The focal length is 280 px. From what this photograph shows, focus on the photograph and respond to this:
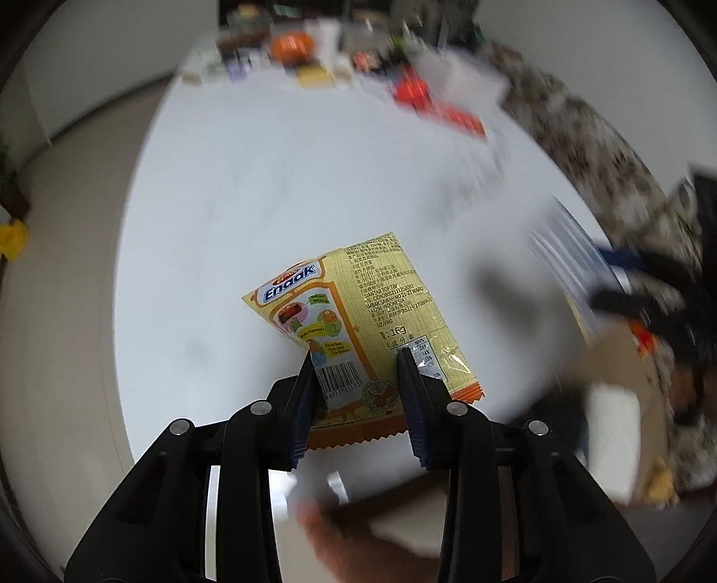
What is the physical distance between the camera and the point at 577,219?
0.407 meters

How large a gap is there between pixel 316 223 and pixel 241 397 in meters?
0.187

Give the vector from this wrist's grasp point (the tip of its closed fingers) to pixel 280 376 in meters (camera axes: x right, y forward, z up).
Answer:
(-0.065, 0.082, -0.035)

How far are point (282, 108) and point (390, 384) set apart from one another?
466 millimetres

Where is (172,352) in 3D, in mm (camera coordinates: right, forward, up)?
(-168, 201, -54)

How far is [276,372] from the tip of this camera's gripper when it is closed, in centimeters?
11.3

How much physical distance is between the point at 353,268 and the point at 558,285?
334 mm

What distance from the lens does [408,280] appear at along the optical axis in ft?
0.451

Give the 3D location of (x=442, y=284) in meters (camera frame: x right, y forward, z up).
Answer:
(0.085, 0.278, 0.007)

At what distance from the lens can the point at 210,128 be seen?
1.108 feet

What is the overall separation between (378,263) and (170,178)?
0.331 m

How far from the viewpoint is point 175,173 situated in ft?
0.943

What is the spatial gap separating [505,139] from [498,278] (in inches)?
15.57

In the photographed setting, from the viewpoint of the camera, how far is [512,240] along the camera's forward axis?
1.086 feet

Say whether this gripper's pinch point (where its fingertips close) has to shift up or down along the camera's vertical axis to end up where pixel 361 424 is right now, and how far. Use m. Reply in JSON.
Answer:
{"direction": "down", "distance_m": 0.020}

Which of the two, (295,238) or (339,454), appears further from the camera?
(295,238)

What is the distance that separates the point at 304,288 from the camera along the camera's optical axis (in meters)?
0.125

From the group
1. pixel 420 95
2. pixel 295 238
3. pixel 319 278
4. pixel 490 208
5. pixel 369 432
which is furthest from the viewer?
pixel 420 95

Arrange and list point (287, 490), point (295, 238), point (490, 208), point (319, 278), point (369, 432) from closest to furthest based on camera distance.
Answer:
point (369, 432), point (319, 278), point (287, 490), point (295, 238), point (490, 208)

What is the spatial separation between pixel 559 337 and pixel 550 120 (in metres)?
1.570

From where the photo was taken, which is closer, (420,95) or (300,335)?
(300,335)

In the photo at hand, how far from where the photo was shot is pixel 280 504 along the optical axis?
0.165 meters

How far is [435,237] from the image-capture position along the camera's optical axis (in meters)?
0.305

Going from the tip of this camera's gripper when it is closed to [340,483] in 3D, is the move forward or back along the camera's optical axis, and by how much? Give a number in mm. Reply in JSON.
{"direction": "forward", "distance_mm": 52}

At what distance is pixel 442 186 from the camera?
1.144ft

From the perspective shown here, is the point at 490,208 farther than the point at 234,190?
Yes

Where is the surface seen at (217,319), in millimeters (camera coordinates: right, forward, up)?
(-128, 223, -25)
